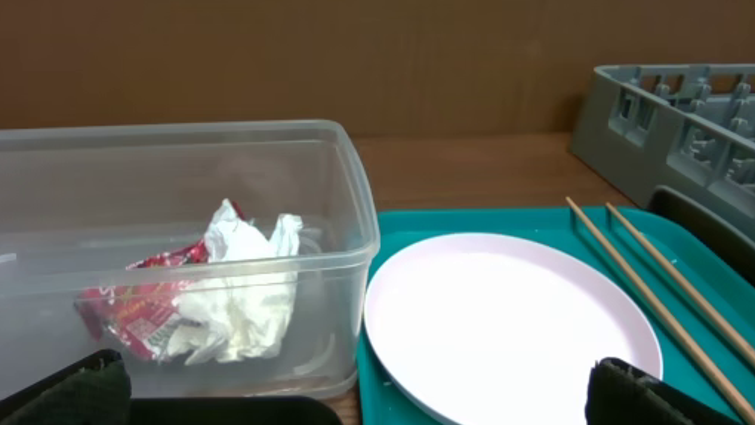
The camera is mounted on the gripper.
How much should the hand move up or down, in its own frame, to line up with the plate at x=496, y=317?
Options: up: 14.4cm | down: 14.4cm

down: 14.4cm

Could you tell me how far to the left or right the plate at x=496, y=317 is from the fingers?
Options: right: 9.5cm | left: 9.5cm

right: 9.5cm

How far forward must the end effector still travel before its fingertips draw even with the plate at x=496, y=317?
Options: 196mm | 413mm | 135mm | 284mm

196mm

